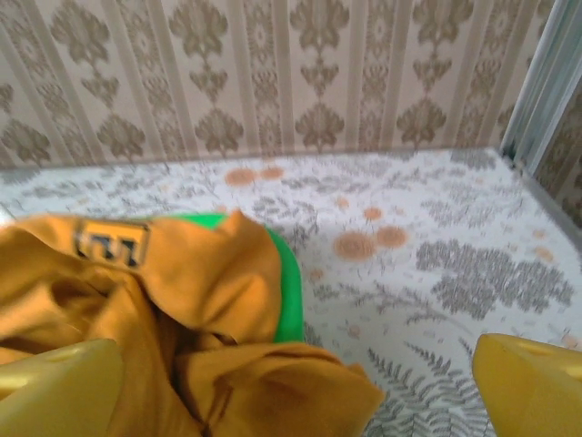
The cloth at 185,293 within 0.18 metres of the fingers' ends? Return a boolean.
True
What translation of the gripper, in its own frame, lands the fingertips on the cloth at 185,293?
0.046 metres left, 0.020 metres down and 0.053 metres forward
